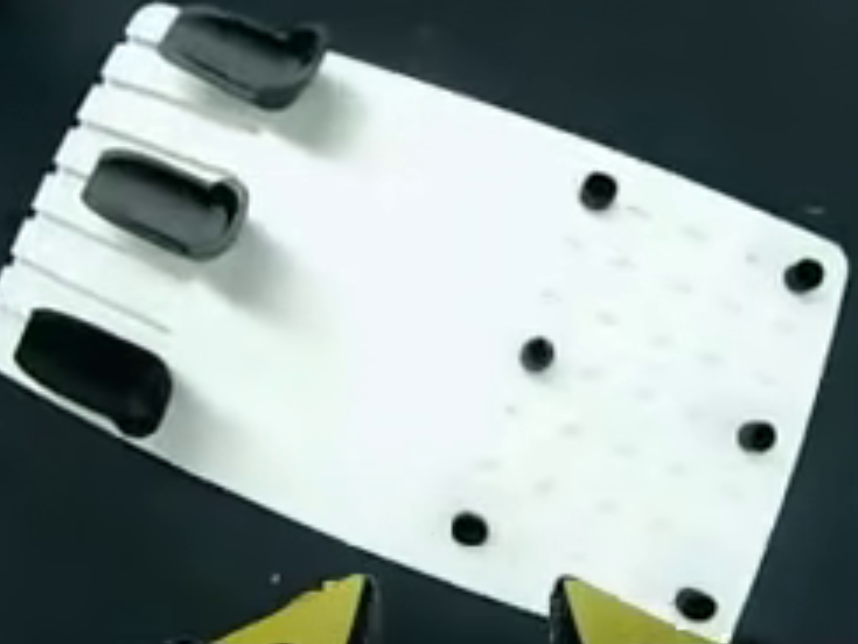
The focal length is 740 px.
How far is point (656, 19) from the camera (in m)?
0.278
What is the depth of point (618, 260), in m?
0.249
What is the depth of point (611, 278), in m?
0.248
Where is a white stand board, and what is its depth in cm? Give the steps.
Location: (355, 390)
Edge pixels: (336, 536), (495, 110)
Apparent size = sqrt((495 - 336)**2 + (536 - 110)**2) = 455 px
True size ~ 15.8 cm
Depth = focal length * true size / apparent size = 740 * 15.8 / 455 = 25.7 cm
